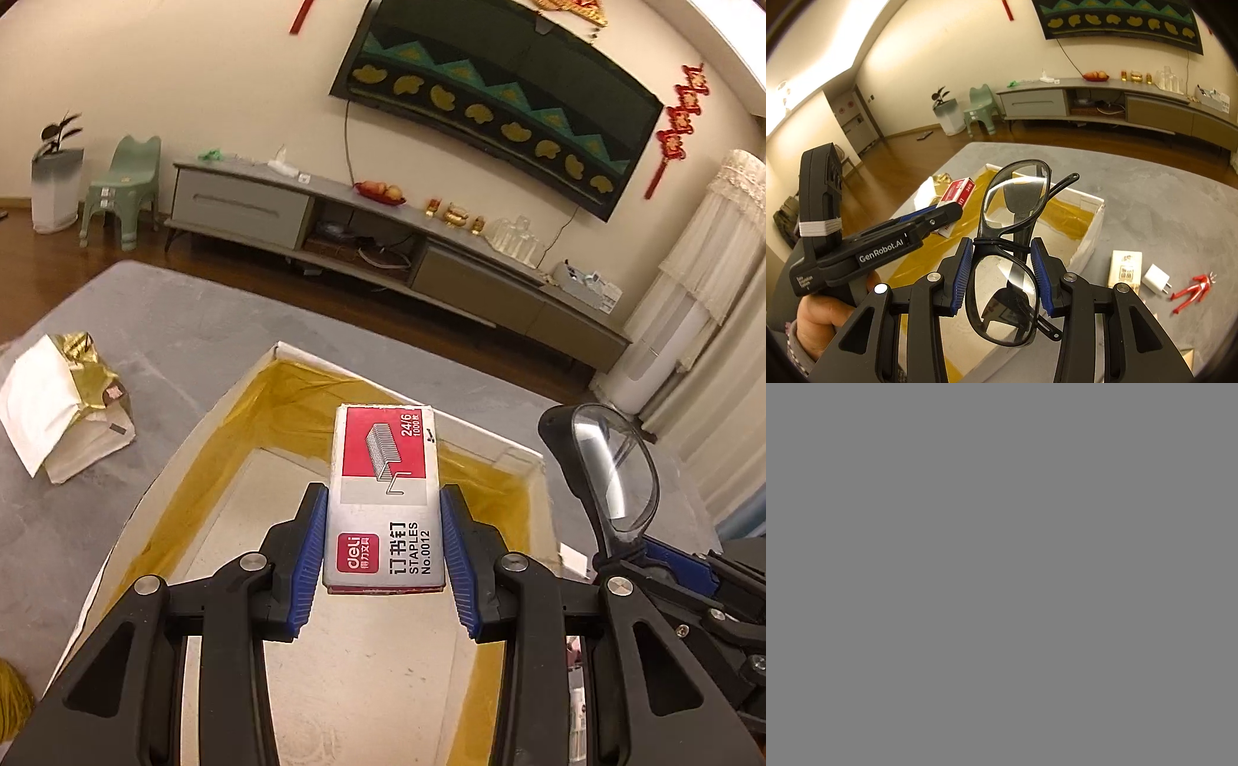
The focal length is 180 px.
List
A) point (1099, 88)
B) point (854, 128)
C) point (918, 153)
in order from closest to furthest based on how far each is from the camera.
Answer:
point (1099, 88) < point (918, 153) < point (854, 128)

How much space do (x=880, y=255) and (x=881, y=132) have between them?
227.88 inches

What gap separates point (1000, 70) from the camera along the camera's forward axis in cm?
162.4

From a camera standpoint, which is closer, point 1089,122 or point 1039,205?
point 1039,205

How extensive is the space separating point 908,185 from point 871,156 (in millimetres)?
3021

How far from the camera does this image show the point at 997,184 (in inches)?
5.73

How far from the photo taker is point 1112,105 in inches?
46.45

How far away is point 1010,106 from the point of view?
1.564 m

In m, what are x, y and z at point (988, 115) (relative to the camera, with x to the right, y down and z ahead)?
(-0.117, -0.834, 1.777)

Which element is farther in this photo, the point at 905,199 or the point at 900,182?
the point at 900,182

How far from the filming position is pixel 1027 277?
0.098 m

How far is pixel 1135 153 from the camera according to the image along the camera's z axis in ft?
3.382

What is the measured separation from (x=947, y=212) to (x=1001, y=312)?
0.339 feet

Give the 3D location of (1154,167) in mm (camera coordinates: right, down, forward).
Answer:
(400, -72, 340)

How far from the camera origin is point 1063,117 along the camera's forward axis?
136.8cm

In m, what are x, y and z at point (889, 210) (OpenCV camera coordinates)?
(-1.055, 0.143, 1.511)

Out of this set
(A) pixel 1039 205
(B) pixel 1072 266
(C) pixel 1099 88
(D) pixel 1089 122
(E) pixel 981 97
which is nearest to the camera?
(A) pixel 1039 205

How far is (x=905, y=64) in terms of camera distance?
6.925 ft

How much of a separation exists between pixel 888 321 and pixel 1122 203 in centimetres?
39.6

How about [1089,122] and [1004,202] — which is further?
[1089,122]

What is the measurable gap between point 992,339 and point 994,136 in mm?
1909

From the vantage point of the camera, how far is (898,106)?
3031 mm

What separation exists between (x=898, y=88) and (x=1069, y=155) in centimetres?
358.0
